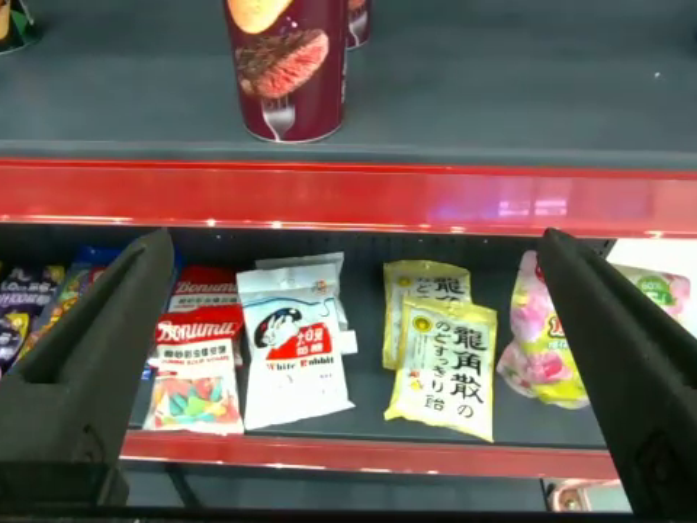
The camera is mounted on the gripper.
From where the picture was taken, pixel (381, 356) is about 0.663 m away.
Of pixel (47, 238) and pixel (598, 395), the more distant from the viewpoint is pixel (47, 238).
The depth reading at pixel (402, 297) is 0.698 m.
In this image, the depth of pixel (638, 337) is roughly 0.090 m.
